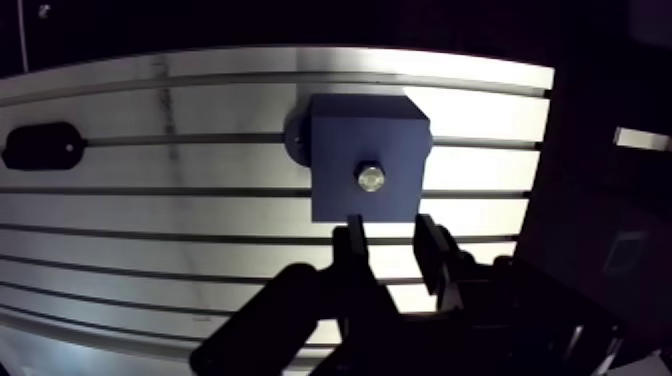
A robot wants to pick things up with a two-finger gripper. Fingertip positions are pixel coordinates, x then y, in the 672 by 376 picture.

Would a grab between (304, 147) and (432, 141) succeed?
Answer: Yes

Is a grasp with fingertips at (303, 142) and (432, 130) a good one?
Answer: Yes

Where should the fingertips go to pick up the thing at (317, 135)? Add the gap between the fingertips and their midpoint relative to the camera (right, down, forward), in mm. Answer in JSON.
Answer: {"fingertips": [[301, 159], [428, 160]], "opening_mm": 90, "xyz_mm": [31, -22, 266]}

